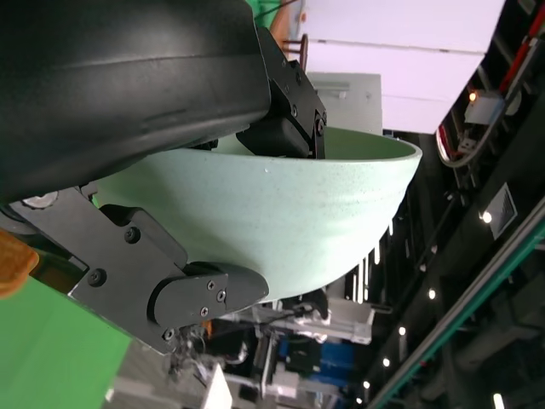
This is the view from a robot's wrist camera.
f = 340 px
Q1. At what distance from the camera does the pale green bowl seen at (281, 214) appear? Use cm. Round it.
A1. 14 cm

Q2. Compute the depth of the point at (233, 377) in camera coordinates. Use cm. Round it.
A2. 332 cm

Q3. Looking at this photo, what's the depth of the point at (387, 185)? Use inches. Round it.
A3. 6 in

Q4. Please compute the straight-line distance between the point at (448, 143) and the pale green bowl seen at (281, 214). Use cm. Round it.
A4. 630 cm

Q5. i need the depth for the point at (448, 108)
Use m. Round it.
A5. 2.14 m

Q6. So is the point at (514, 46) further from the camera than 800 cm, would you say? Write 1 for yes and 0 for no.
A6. 0

